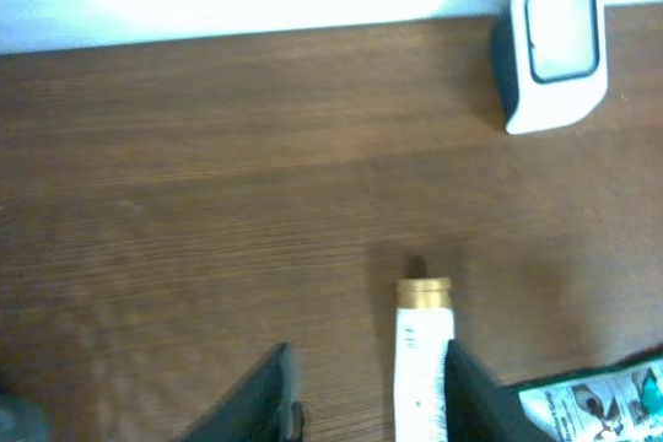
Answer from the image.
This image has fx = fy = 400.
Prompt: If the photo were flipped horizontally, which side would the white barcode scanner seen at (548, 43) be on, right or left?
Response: left

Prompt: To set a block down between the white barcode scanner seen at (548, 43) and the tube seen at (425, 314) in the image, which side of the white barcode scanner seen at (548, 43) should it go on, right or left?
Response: left

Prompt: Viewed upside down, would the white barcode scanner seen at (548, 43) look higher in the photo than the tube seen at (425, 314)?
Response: no

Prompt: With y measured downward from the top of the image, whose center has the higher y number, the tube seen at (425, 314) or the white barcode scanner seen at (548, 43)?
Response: the tube

